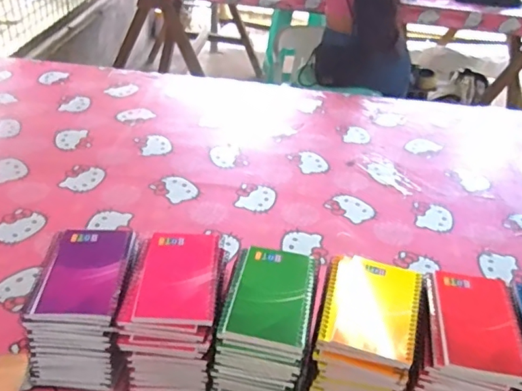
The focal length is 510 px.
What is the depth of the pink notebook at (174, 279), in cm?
56.6
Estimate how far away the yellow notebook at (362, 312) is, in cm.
56.1
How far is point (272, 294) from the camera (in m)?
0.55
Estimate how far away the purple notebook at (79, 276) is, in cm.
56.8
